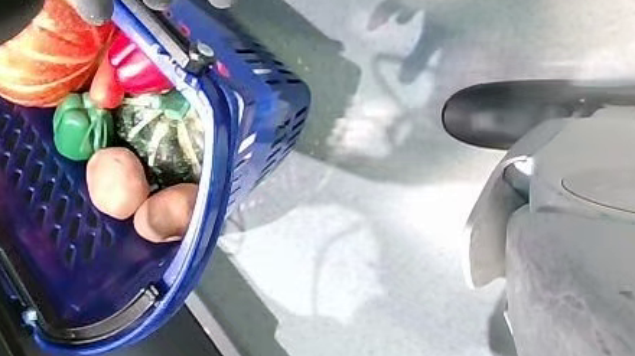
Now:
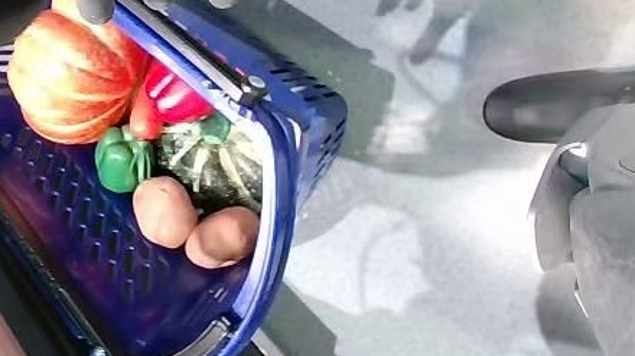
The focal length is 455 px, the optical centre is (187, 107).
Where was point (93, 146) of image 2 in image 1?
[51, 110]
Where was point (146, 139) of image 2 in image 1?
[106, 108]
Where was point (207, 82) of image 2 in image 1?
[157, 48]
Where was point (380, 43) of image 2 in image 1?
[350, 35]
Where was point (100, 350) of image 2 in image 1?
[32, 312]
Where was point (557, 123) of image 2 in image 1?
[511, 130]
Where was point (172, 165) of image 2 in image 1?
[130, 137]
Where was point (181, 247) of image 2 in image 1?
[129, 218]
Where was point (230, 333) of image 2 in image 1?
[156, 302]
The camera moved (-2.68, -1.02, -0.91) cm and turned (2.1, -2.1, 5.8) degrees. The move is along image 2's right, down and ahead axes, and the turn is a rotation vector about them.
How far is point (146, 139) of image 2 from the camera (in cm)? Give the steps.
In image 1: (106, 108)
Lens distortion: small
Without the rotation = (106, 108) rotated by (-2.1, 2.1, -5.8) degrees = (124, 132)
Disparity in x = 124 − 146 = -22 px
Pixels from centre = 124 − 187 = -63 px
Depth = (focal length × move right − pixels from centre × move ahead) / disparity = (455 × (-2.68) − (-63) × (-0.91)) / (-22) = (-1219.4 − 57.33) / (-22) = -1276.73 / (-22) = 58.0 cm
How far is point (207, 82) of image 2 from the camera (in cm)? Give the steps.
In image 1: (157, 48)
Lens distortion: small
Without the rotation = (157, 48) rotated by (-2.1, 2.1, -5.8) degrees = (169, 67)
Disparity in x = 169 − 207 = -38 px
Pixels from centre = 169 − 187 = -18 px
Depth = (focal length × move right − pixels from centre × move ahead) / disparity = (455 × (-2.68) − (-18) × (-0.91)) / (-38) = (-1219.4 − 16.38) / (-38) = -1235.78 / (-38) = 32.5 cm
